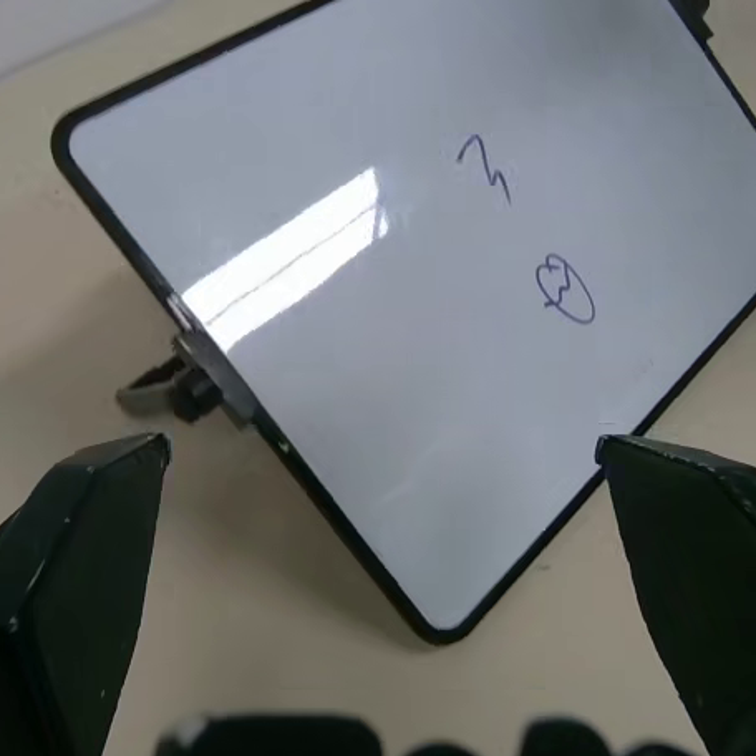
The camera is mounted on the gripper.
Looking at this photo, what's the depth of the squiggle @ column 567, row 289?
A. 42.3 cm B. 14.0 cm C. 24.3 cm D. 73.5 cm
C
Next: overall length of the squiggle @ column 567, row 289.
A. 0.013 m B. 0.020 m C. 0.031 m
C
